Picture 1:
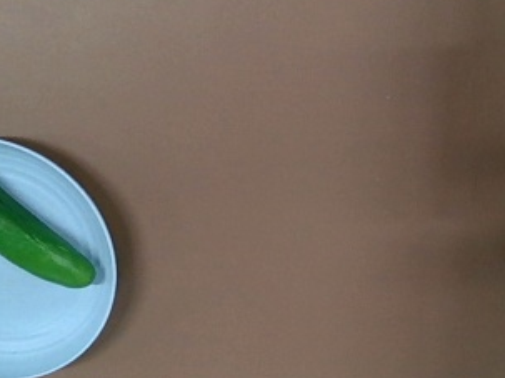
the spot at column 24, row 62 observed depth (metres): 0.556
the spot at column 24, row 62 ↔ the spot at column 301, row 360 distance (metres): 0.357
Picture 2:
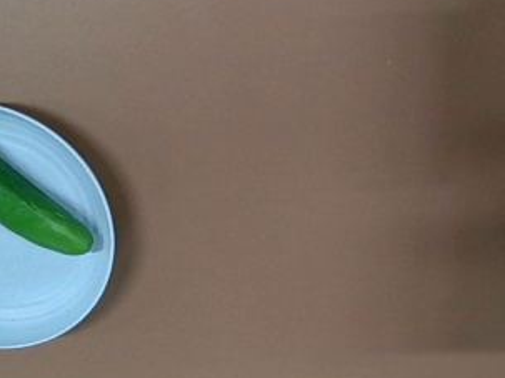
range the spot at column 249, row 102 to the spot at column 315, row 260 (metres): 0.154
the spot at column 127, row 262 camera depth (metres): 0.597
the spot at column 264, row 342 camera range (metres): 0.608
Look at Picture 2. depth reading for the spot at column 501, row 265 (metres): 0.563
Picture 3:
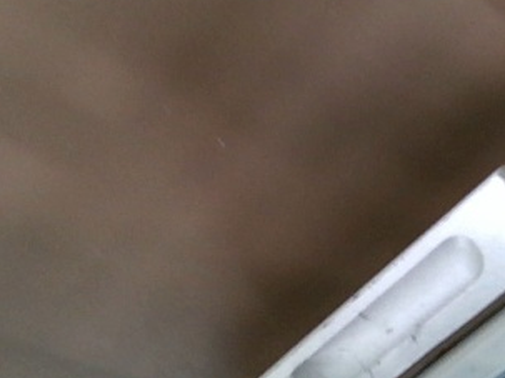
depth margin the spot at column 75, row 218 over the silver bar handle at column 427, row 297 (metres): 0.057
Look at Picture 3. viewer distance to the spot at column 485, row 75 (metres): 0.243
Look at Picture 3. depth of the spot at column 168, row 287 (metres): 0.287
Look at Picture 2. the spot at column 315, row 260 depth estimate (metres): 0.579
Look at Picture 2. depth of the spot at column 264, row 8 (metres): 0.520
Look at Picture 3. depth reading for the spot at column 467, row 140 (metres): 0.259
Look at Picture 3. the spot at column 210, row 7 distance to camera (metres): 0.219
